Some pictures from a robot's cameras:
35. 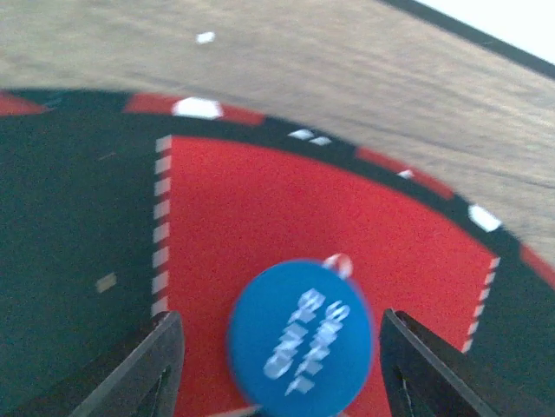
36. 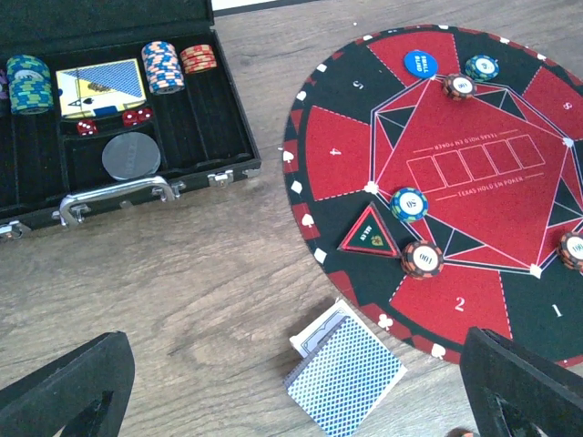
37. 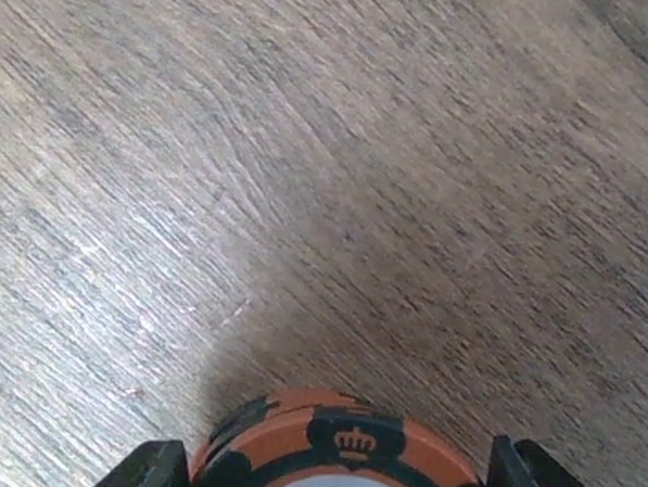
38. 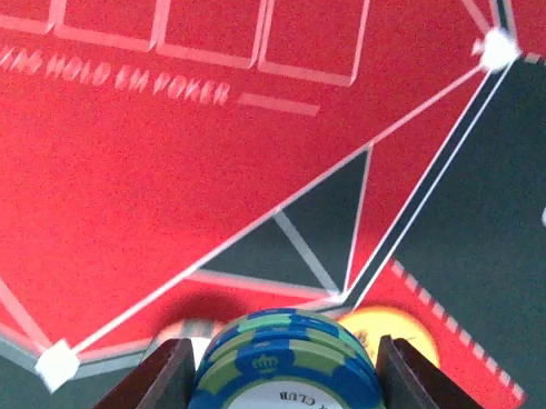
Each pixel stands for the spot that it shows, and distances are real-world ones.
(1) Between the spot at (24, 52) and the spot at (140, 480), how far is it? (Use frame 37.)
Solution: Around 2.4 inches.
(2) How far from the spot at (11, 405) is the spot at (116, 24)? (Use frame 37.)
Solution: Around 2.3 inches.
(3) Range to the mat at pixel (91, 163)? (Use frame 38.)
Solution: Around 6.3 inches.
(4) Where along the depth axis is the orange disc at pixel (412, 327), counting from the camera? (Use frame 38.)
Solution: Around 6.4 inches.
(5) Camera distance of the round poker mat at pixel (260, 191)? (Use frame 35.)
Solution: Around 4.7 inches.
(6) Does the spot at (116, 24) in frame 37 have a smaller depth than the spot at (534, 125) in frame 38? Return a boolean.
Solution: True
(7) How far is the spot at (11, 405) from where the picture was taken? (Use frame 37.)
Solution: Around 4.3 inches.
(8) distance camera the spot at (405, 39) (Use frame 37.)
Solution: Around 3.8 inches.
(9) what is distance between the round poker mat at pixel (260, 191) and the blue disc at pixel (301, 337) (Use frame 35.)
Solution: Around 2.0 inches.
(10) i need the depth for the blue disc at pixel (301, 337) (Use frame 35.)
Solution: Around 4.2 inches.
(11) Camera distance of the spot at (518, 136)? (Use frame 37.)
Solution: Around 3.8 inches.
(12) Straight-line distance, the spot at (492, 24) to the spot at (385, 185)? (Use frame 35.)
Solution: Around 5.3 inches.
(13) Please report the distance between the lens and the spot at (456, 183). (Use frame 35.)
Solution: Around 5.9 inches.
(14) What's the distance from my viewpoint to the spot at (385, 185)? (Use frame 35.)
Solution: Around 5.3 inches.
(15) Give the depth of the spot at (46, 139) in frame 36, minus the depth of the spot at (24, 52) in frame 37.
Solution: 11.5 inches.
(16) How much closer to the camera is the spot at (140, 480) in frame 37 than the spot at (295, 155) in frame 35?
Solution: 1.8 inches.
